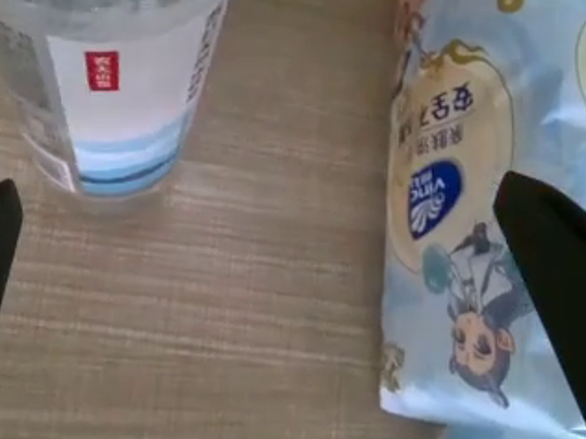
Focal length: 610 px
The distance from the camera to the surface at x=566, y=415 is 175 mm.
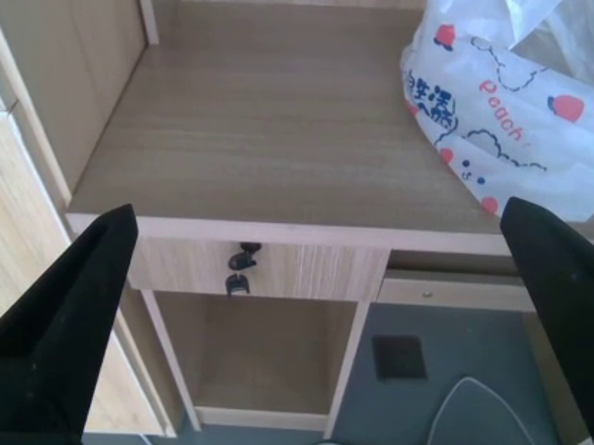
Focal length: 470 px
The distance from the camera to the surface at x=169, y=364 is 745 mm.
